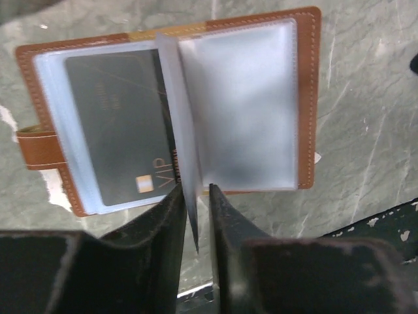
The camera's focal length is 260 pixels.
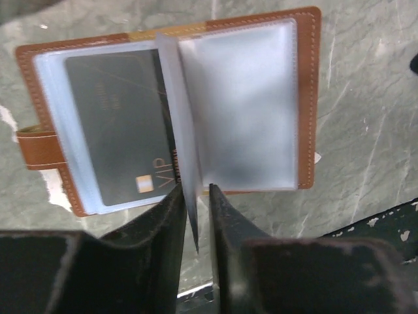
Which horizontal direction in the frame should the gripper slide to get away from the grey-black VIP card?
right
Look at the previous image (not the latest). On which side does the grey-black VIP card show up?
left
